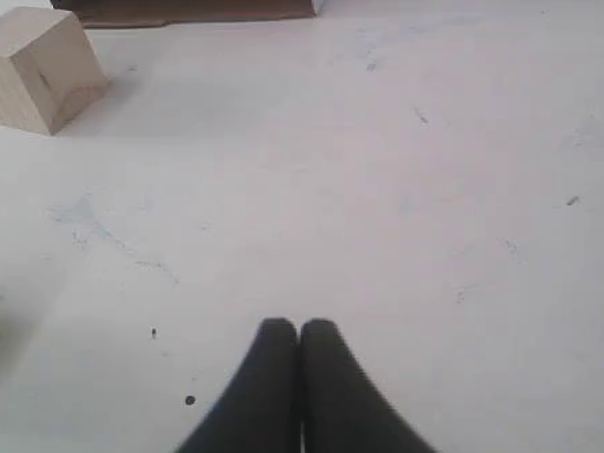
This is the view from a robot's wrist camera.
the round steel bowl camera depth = not visible
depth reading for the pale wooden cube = 42.7 cm
